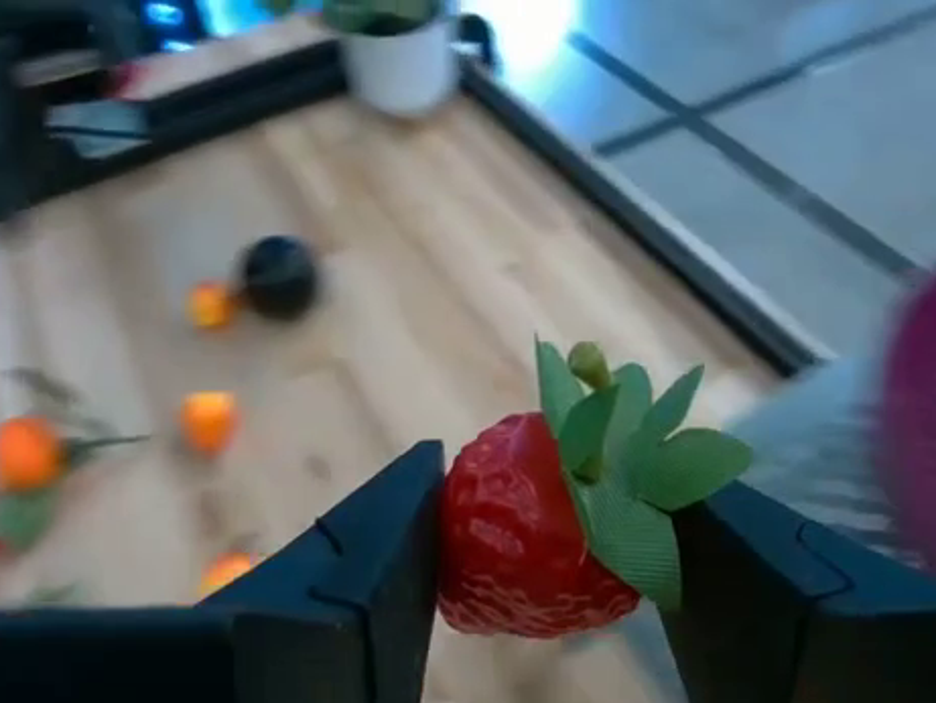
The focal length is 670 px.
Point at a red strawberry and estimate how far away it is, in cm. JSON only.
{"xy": [526, 586], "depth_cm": 8.8}
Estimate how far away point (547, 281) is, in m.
0.485
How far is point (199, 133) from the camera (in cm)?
60.0
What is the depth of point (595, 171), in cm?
53.4
